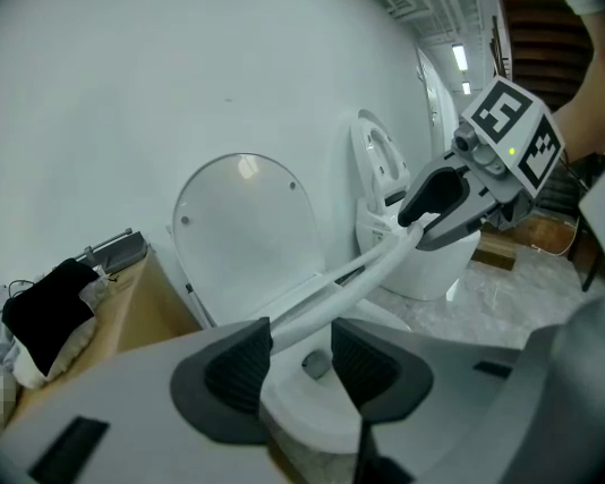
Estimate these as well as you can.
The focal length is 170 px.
Could you check which is nearer to the camera, the point at (156,188) or the point at (145,315)?
Answer:
point at (145,315)
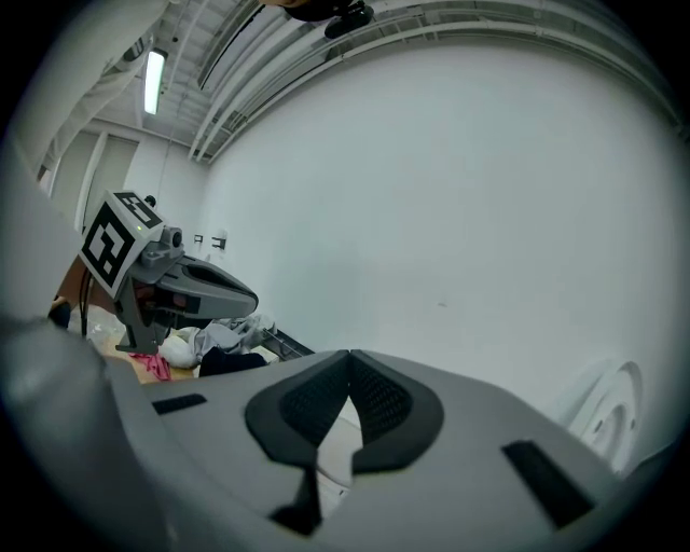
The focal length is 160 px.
Could you check which is nearer to the camera, the point at (250,214) or the point at (442,216)?
Answer:
point at (442,216)
